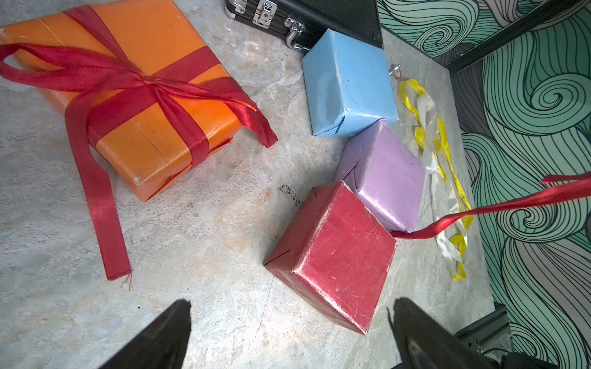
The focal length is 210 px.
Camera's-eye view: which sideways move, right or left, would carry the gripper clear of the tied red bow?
Right.
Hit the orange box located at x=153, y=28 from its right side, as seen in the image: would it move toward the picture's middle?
No.
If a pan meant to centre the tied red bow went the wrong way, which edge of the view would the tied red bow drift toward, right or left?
Left.
